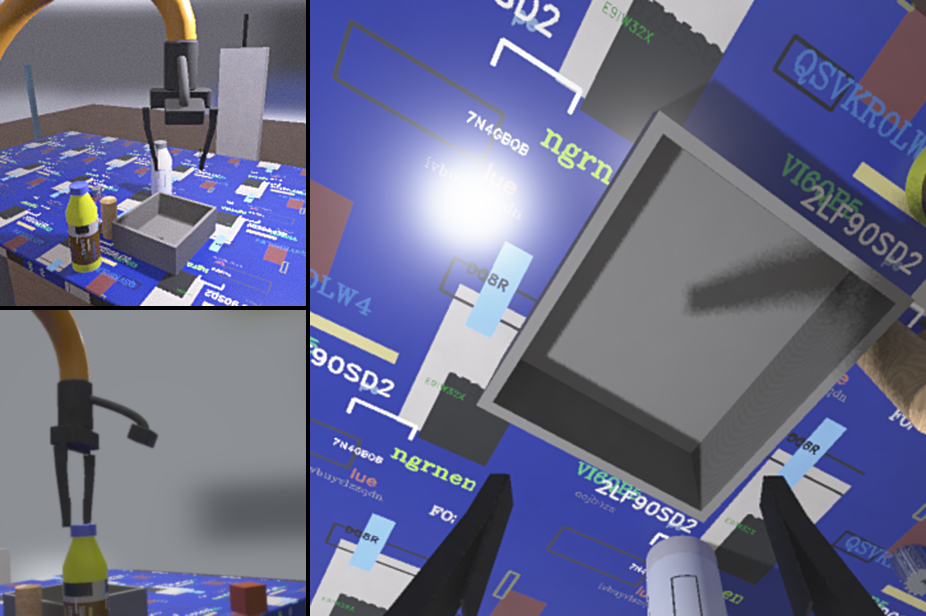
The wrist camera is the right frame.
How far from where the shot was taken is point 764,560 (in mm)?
349

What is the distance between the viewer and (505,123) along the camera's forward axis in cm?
24.8

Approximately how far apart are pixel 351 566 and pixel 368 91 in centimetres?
32.8

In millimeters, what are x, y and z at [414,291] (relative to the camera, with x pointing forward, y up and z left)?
(281, 9, 115)

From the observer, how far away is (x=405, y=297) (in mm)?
282

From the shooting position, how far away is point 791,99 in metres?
0.240

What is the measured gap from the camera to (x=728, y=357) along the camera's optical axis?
0.287m

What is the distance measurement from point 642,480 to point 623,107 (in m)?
0.191

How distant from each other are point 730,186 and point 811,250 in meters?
0.057

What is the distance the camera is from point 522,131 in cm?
24.9

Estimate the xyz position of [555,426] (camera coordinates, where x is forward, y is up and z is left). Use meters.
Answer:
(0.255, -0.063, 0.032)

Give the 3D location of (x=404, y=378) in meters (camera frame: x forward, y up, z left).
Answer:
(0.301, -0.044, 0.130)

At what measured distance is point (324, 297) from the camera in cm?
28.3

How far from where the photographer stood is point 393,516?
1.119 feet

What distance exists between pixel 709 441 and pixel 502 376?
0.455ft

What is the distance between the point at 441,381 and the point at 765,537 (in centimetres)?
25.0

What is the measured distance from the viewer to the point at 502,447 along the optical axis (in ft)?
1.042
